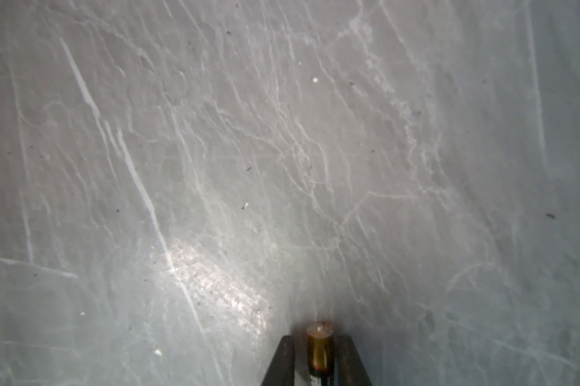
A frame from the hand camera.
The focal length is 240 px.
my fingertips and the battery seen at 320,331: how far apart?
0.8 cm.
